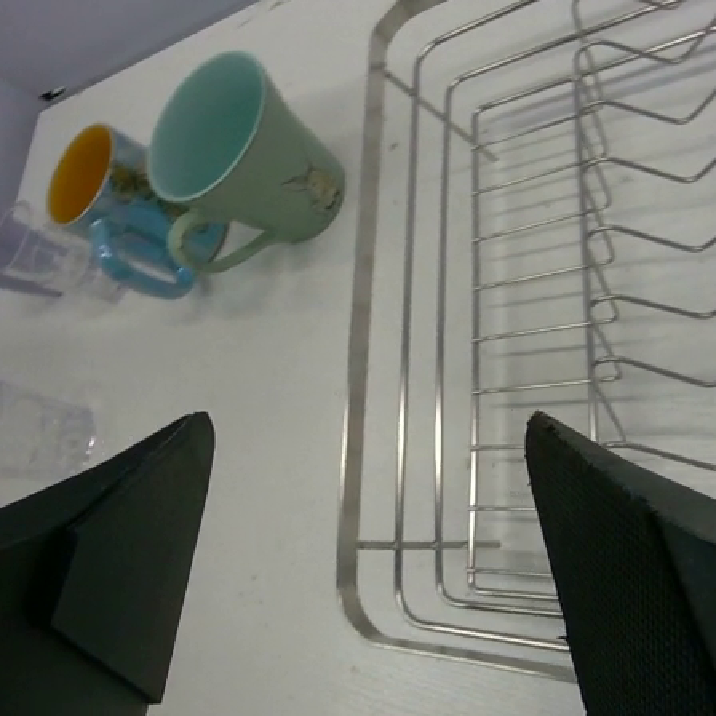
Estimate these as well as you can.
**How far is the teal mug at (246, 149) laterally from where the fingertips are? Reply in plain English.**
The lateral offset of the teal mug at (246, 149) from the gripper fingertips is 2.8 inches to the left.

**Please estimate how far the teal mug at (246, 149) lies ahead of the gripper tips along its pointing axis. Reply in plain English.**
Projected onto the approach axis, the distance from the fingertips to the teal mug at (246, 149) comes to 9.3 inches.

